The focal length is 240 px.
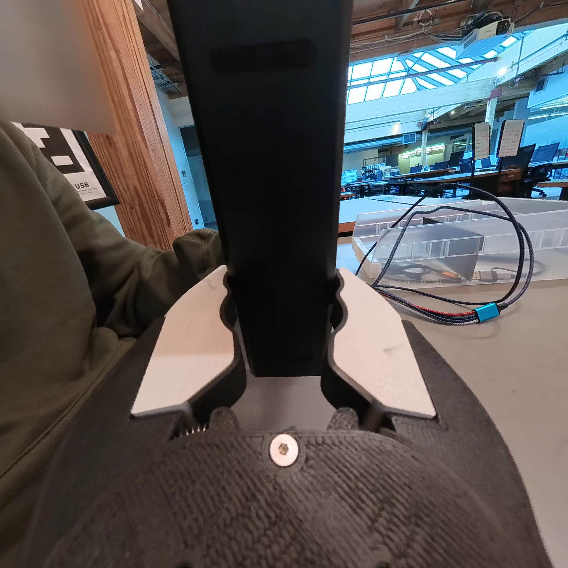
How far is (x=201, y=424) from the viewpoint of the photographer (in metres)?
0.07

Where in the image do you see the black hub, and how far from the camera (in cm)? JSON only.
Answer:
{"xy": [264, 184], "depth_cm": 8.7}

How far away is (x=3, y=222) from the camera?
21.6 cm

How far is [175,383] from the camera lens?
0.07 metres

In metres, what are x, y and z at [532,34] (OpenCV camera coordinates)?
(4.542, -4.574, 4.363)

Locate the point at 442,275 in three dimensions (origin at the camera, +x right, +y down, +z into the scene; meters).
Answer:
(0.244, -0.013, 0.367)

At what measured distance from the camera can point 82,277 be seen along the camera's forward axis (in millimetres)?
267

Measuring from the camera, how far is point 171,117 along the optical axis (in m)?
4.80

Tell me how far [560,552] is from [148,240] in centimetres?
96.7

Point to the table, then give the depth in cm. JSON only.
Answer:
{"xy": [507, 353], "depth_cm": 22.8}

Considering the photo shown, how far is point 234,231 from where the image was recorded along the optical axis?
0.316ft

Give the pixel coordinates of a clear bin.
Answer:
[461,233]

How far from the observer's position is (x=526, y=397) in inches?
7.22

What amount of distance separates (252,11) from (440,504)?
0.388ft

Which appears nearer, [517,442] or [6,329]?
[517,442]

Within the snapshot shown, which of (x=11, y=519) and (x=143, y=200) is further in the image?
(x=143, y=200)

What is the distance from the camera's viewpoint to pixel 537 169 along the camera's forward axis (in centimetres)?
387.6

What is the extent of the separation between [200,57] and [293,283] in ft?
0.27

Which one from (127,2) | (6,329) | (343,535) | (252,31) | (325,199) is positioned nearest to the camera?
(343,535)

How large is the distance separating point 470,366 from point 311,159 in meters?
0.24
